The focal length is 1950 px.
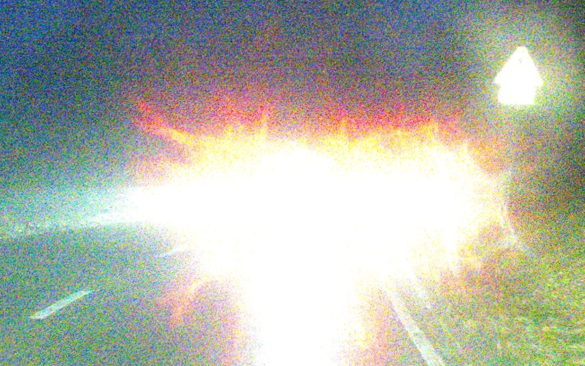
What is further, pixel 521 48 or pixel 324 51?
pixel 521 48

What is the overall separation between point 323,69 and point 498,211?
148 inches

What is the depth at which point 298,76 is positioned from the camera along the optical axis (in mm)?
25774

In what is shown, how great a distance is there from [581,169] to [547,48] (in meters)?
2.20

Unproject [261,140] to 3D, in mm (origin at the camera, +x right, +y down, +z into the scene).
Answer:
(-410, -557, 25771)

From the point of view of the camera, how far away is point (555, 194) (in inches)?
1361

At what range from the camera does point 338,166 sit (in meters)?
25.8

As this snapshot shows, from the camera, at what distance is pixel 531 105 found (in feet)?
114

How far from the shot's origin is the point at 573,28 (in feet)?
113

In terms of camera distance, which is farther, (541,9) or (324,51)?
(541,9)

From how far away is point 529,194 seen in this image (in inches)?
1364

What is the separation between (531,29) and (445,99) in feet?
6.40

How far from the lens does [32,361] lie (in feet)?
46.1

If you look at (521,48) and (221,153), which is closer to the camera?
(221,153)

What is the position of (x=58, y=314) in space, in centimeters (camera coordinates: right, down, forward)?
(-223, 125, 1858)

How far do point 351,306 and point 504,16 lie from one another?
10399mm

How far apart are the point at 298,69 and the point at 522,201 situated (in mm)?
9695

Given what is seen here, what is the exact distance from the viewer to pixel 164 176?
25.8m

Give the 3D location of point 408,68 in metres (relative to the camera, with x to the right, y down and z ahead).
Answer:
(2.05, -2.02, 34.72)

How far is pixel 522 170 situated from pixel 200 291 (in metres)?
10.5

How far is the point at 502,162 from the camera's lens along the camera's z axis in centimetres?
3476
